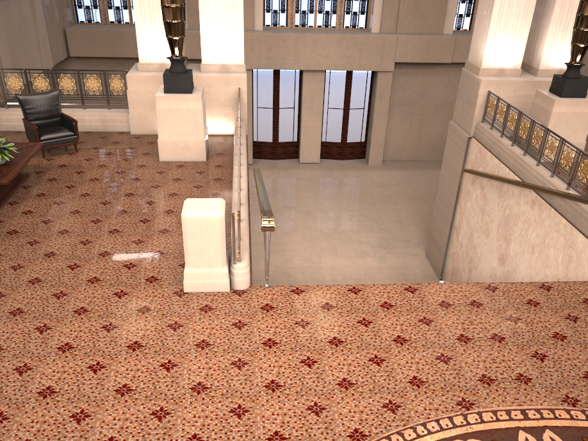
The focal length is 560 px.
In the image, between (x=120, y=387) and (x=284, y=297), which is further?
(x=284, y=297)

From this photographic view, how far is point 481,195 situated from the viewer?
9.79 metres

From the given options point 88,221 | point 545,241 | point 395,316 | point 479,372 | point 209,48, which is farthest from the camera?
point 209,48

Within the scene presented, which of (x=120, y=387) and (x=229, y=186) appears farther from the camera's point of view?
(x=229, y=186)

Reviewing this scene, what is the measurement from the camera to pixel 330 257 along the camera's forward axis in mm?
12315

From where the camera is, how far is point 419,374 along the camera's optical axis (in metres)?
4.43

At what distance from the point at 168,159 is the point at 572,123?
6.21 m

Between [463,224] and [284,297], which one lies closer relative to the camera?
[284,297]

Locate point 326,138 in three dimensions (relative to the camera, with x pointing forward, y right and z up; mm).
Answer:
(17694, 985, 2459)

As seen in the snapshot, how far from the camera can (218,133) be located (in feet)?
32.6

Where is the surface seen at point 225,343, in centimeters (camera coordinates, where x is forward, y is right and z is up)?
(471, -59, -104)

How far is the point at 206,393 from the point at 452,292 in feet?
8.91

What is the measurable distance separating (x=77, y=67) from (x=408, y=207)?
32.6 feet

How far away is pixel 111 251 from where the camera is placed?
610 cm

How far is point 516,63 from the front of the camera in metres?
10.2

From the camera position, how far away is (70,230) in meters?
6.52

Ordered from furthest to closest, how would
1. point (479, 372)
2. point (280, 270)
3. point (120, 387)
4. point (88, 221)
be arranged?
point (280, 270)
point (88, 221)
point (479, 372)
point (120, 387)

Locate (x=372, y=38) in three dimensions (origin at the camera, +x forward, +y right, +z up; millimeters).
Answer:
(16038, 2119, 4859)

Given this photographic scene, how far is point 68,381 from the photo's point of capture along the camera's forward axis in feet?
13.8

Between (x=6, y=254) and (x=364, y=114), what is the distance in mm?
13082

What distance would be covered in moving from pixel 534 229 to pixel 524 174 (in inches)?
35.7

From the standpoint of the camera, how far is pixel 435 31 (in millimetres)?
16421

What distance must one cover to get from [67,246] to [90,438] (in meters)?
2.95
